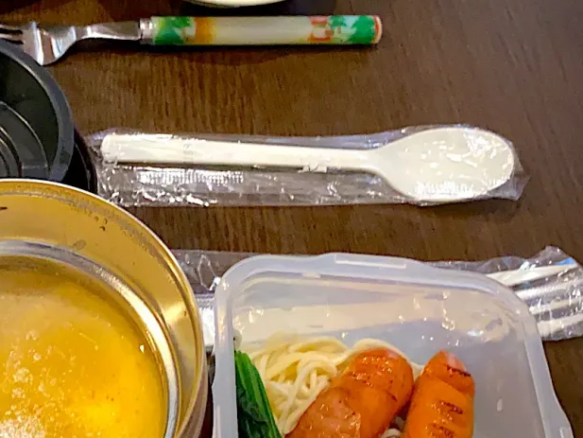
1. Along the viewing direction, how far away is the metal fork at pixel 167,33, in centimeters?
around 57.4 cm
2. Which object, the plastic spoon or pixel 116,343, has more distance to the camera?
the plastic spoon
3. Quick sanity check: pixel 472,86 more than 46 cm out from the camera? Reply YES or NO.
YES
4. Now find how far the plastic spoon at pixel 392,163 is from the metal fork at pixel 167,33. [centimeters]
around 10.1 cm
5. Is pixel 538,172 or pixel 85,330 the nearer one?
pixel 85,330
